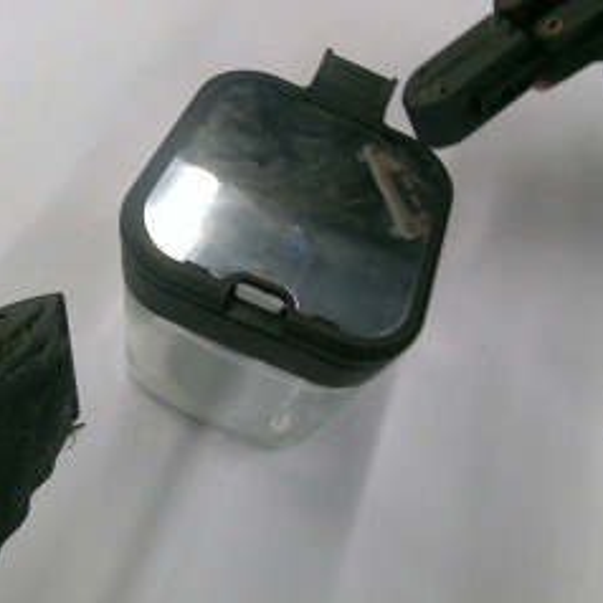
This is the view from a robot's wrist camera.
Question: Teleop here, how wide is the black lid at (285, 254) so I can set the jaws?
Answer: 7.5 centimetres

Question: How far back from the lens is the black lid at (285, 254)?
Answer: 12.8 centimetres

